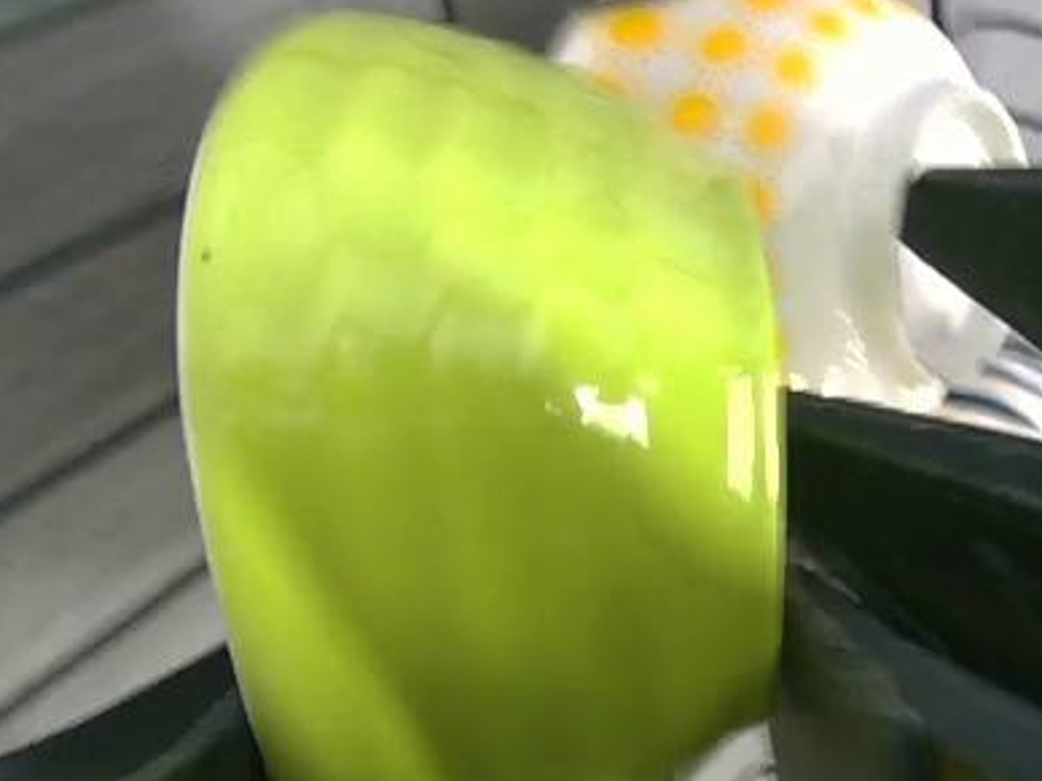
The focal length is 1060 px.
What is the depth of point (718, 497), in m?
0.096
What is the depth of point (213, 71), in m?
0.168
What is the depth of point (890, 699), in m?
0.086
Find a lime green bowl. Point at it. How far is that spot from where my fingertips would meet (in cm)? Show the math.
Where the fingertips would meet: at (567, 551), depth ~ 14.9 cm
Lime green bowl: at (476, 342), depth ~ 8.7 cm
Ahead = object depth - fingertip depth = 8.7 - 14.9 = -6.2 cm
Right of the fingertips ~ -0.6 cm
Down from the fingertips ~ -2.5 cm
Straight-line distance = sqrt(ahead**2 + right**2 + down**2) = sqrt((-6.2)**2 + (-0.6)**2 + (-2.5)**2) = 6.7 cm
